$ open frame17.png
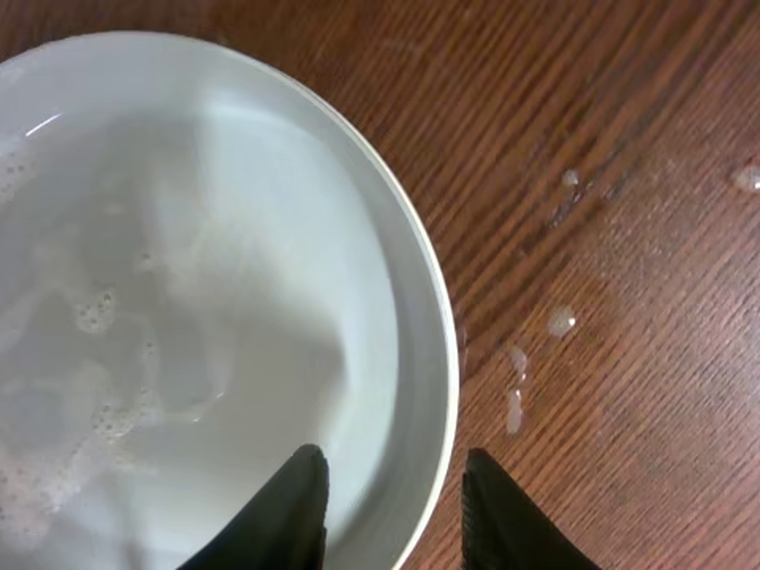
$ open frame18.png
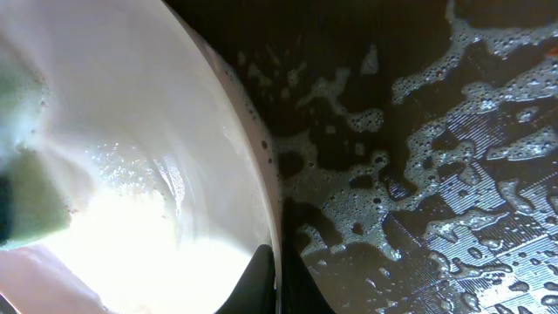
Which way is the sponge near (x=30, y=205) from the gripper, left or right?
Left, judging by the image.
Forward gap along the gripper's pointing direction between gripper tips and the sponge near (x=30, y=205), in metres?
Around 0.040 meters to go.
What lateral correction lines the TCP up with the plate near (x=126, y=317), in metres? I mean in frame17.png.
Approximately 0.083 meters to the left.
